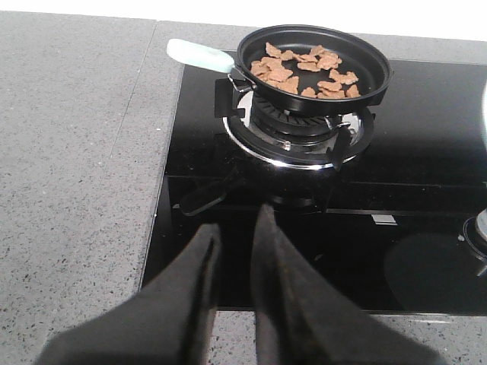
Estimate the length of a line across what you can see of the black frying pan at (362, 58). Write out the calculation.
Actual span ≈ 21.3 cm
Edge pixels: (169, 42), (387, 86)
Span in pixels = √((387 − 169)² + (86 − 42)²) = 222 px
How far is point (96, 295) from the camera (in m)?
0.290
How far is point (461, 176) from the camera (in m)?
0.411
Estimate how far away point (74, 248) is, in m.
0.318
